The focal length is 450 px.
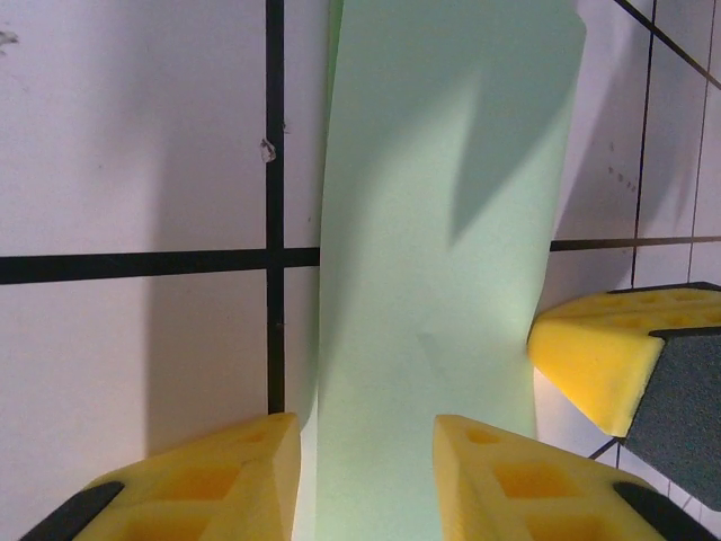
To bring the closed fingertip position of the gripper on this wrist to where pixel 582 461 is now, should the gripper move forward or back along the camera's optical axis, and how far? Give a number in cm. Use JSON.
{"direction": "back", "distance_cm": 2.4}

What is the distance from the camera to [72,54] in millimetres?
65

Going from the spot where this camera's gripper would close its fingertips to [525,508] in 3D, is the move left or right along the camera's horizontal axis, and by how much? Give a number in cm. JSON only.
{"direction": "right", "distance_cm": 2.1}

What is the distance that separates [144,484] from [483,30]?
135 mm

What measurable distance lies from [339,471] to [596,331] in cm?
8.9

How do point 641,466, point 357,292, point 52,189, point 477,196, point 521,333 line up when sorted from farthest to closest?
point 641,466 → point 521,333 → point 477,196 → point 357,292 → point 52,189

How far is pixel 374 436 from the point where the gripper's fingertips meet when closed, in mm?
21

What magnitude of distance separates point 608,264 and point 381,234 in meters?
0.140

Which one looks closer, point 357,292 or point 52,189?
point 52,189

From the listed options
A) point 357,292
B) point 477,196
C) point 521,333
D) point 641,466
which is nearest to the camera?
point 357,292

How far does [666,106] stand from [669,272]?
0.305ft

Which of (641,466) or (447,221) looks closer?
(447,221)

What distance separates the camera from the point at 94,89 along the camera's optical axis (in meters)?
0.067

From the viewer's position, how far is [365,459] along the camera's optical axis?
11.1 cm

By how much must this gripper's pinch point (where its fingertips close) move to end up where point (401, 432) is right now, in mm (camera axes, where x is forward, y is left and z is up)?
(26, -10, -8)

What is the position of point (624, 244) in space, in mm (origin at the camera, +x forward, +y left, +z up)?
(209, -126, 14)

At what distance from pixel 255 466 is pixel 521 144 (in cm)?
12.4

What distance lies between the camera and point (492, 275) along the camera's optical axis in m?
0.140

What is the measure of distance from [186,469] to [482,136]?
113 millimetres

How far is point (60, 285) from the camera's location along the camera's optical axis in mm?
67

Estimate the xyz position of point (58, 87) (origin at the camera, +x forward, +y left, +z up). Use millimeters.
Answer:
(64, 44, 27)

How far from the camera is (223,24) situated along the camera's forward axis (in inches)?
3.09

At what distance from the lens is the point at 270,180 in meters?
0.088

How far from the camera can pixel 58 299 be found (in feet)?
0.218

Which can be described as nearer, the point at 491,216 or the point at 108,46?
the point at 108,46

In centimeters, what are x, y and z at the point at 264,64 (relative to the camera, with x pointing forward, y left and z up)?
(8.4, 1.8, 4.0)

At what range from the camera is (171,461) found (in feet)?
0.231
